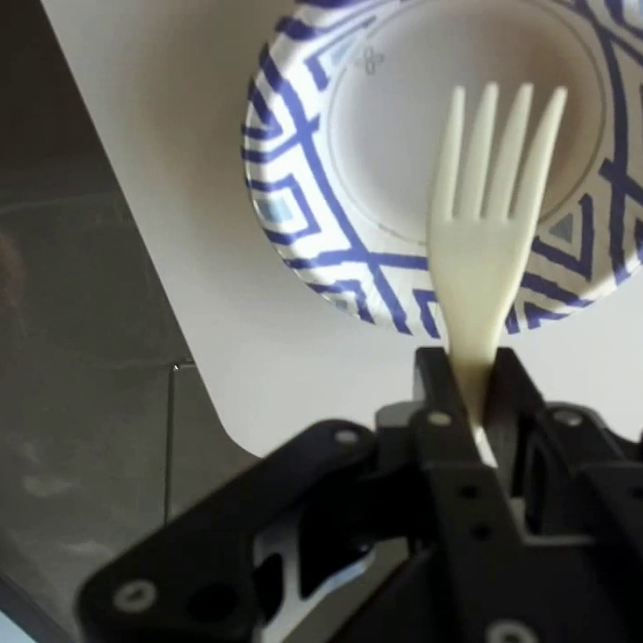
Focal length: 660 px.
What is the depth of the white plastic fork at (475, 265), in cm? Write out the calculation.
True size ≈ 2.4 cm
Endpoints: (428, 256), (521, 275)
Size in the image = sqrt((521 - 428)^2 + (275 - 256)^2) = 95 px
Distance = focal length * true size / size in the image = 660 * 2.4 / 95 = 16.7 cm
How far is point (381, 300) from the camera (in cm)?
26.5
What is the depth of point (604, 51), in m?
0.209
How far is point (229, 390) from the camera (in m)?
0.368
